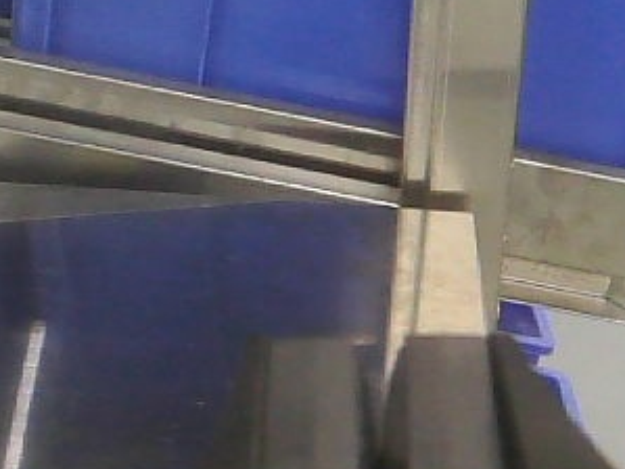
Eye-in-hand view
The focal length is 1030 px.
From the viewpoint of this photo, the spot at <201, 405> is 42 cm away.
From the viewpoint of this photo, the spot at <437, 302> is 51 cm away.
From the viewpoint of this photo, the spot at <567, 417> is 10 cm away.
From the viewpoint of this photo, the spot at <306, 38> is 66 cm away.
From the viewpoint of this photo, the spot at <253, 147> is 66 cm away.
